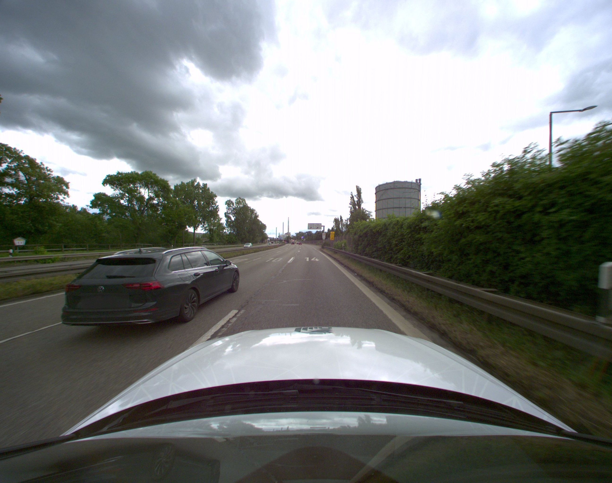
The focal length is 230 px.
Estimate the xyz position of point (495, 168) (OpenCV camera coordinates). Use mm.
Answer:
(3396, -1298, 4201)

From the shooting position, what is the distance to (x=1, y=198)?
914 inches

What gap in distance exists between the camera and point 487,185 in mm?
4117

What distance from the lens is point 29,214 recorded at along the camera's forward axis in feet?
83.7

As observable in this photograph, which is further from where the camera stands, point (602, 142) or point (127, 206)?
point (127, 206)

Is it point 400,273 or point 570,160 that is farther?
point 400,273

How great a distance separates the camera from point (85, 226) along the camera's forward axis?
35.5 m

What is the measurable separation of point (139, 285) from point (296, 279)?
20.6 feet

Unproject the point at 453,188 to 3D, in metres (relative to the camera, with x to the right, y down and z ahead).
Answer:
(2.96, -1.06, 4.75)

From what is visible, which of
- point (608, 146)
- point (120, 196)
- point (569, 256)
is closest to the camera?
point (608, 146)

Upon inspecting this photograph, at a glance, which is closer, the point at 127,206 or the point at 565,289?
the point at 565,289

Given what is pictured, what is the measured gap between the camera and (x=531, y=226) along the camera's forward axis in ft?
11.3

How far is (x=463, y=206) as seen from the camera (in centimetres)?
510

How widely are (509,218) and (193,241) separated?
7192cm

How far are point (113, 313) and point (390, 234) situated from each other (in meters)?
8.92

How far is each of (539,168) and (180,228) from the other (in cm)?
5009

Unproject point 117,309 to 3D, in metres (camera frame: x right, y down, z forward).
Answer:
(-2.47, 0.87, 2.94)

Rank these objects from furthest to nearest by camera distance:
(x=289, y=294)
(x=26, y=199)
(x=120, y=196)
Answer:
1. (x=120, y=196)
2. (x=26, y=199)
3. (x=289, y=294)

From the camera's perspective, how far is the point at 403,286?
6.44 m

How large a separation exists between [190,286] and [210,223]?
7341 centimetres

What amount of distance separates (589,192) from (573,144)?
1.00 metres

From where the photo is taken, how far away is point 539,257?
10.5 ft

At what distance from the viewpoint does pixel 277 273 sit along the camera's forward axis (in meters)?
11.3
